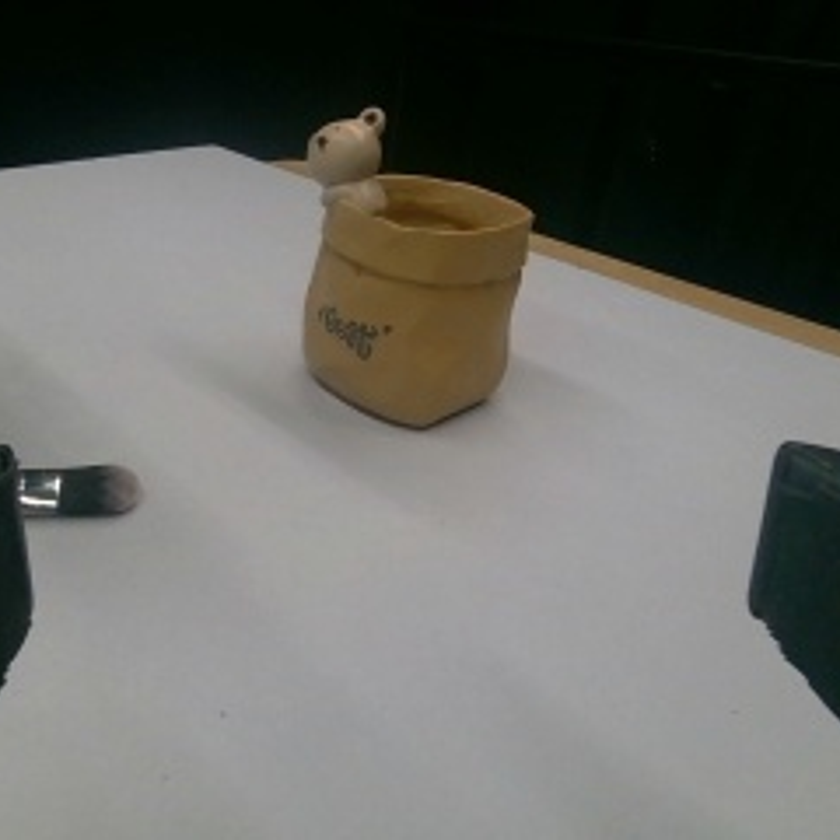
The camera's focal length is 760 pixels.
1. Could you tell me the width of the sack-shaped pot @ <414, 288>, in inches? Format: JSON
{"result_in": 3.0}
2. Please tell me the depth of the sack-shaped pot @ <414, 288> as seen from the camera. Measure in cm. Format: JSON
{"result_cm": 26.6}
